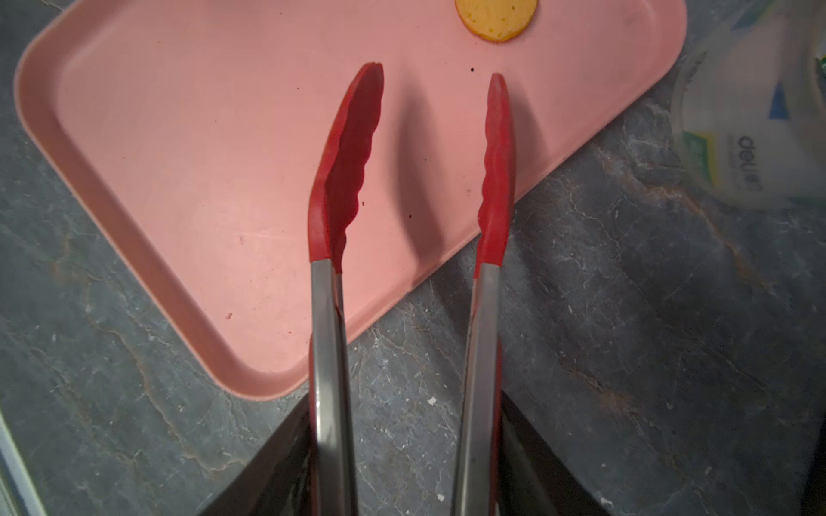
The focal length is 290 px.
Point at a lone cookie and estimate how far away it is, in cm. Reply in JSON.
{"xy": [495, 20], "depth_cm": 15.1}
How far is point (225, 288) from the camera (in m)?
0.16
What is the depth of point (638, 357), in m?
0.16
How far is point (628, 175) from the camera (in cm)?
16.1
